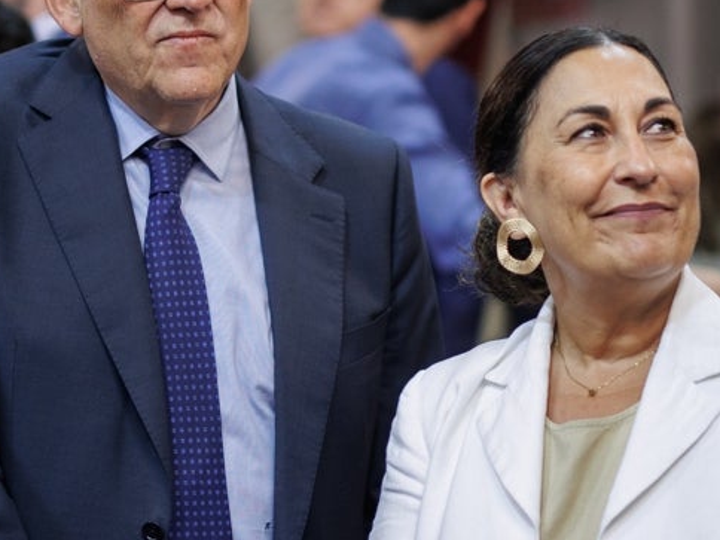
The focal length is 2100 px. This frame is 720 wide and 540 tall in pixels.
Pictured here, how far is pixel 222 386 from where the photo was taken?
7.55ft

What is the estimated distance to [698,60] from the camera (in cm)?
959

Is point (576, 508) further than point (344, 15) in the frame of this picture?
No

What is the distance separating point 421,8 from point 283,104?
7.46 ft

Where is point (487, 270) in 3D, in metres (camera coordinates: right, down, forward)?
(0.14, 0.00, 2.43)

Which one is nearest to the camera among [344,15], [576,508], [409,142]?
[576,508]

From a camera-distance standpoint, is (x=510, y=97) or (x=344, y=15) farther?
(x=344, y=15)

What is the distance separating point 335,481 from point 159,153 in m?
0.41

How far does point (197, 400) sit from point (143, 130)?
1.04ft

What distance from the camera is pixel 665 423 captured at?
2091mm

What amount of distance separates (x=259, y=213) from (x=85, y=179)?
20cm

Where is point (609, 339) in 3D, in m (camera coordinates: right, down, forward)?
(0.26, 0.07, 2.25)

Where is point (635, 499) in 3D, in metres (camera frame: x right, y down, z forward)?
(0.26, 0.22, 2.06)

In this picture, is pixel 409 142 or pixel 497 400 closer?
pixel 497 400

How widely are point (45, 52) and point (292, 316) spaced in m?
0.45

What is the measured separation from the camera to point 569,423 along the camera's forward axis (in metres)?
2.20

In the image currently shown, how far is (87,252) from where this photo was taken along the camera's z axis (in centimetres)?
226

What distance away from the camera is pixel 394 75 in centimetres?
432

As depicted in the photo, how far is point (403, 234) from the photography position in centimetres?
249

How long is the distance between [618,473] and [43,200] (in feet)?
2.25

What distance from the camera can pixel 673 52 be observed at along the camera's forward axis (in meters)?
9.56

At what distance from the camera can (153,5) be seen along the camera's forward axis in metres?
2.25

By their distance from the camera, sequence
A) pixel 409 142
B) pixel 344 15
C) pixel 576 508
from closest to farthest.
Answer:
pixel 576 508 < pixel 409 142 < pixel 344 15
